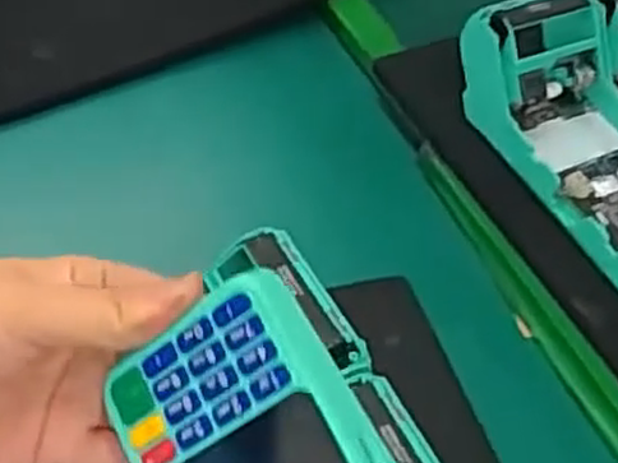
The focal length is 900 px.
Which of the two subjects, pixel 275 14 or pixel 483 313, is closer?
pixel 483 313

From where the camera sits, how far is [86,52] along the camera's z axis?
0.54 meters

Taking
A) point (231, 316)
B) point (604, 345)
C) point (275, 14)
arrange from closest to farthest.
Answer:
1. point (231, 316)
2. point (604, 345)
3. point (275, 14)

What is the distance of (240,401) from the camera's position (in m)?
0.28

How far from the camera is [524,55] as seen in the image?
1.638ft

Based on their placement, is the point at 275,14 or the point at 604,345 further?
the point at 275,14

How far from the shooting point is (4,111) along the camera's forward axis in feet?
1.64

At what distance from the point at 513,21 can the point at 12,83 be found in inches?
11.32

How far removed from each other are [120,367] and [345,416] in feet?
0.25

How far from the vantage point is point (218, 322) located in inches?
10.99

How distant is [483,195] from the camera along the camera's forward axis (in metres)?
0.52

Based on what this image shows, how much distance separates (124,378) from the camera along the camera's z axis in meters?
0.29

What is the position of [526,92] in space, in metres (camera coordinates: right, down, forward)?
(0.119, -0.077, 0.503)

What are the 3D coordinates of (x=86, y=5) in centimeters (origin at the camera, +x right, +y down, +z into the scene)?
(-14.4, -14.6, 55.9)

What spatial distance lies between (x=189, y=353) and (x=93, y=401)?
0.199ft

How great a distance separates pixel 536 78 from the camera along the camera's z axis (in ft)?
1.62

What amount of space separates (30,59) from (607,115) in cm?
34.3

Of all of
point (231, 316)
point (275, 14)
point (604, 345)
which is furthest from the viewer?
point (275, 14)

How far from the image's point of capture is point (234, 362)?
0.28m

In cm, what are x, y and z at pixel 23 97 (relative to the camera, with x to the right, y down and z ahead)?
(-16.7, -7.8, 50.8)

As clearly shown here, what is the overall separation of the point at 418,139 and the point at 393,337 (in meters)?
0.14

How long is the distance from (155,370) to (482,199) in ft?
0.91
